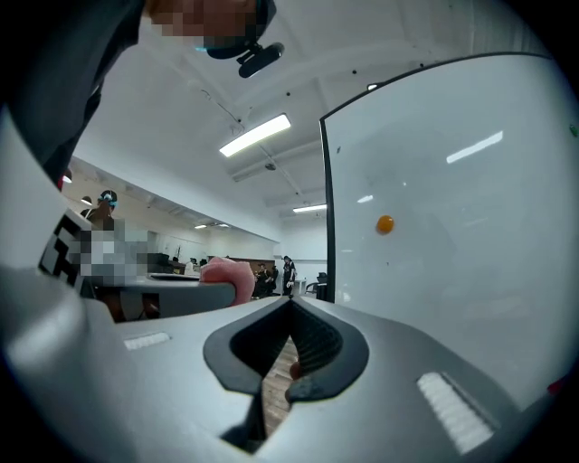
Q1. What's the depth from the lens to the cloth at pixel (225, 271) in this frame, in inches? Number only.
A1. 4.9

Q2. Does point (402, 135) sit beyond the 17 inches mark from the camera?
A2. No

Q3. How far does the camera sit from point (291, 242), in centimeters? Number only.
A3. 472.3

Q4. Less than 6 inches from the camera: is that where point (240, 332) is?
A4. Yes

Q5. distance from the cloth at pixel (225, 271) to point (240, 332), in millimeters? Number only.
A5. 80

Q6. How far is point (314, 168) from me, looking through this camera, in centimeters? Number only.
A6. 276.5

